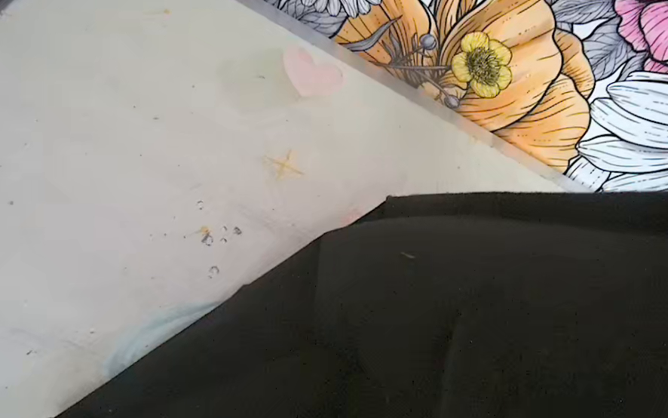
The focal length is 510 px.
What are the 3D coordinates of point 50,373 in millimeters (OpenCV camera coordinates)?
(-143, 82, 301)

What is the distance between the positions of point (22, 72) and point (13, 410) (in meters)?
0.201

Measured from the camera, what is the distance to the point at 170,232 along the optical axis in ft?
1.159

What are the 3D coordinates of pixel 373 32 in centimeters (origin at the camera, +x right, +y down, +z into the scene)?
(4.1, -15.4, 48.4)

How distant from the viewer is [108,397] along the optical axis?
0.950 feet

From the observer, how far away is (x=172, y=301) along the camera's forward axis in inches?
13.11

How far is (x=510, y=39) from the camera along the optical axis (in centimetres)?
43.6

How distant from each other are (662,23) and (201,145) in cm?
36.9

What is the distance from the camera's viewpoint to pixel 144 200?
359 millimetres

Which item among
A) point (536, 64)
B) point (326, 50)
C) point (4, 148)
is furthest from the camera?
point (326, 50)

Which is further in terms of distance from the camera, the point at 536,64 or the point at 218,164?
the point at 536,64

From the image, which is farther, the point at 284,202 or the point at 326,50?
the point at 326,50

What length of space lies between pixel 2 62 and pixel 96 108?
5.7cm

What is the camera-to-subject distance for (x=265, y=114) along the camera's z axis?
0.418m

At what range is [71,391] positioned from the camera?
0.299 metres

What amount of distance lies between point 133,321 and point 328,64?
0.831 ft

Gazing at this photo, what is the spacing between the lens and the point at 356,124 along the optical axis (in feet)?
1.445

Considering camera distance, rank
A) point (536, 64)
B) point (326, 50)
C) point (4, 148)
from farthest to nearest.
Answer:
point (326, 50)
point (536, 64)
point (4, 148)

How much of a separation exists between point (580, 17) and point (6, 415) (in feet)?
1.486

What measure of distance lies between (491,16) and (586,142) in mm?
160

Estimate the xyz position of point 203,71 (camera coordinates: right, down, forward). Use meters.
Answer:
(-0.093, -0.097, 0.421)

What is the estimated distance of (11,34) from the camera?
389mm
